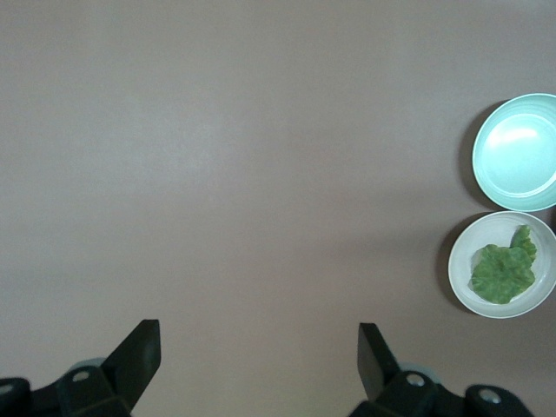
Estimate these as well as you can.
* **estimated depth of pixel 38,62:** 58.5 cm
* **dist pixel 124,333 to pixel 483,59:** 82.1 cm
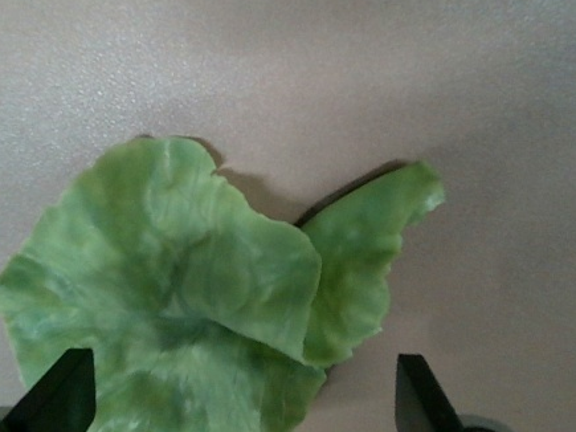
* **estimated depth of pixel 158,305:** 16.7 cm
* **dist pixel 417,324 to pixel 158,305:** 8.5 cm
